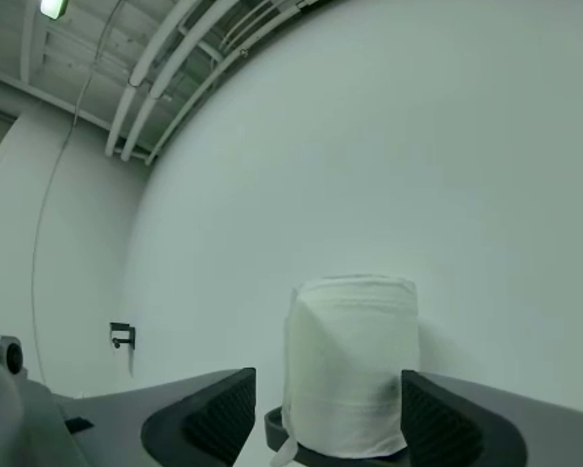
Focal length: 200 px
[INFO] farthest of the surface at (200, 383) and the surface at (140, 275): the surface at (140, 275)
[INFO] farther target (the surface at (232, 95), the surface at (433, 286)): the surface at (232, 95)
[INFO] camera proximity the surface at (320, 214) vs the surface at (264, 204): the surface at (320, 214)
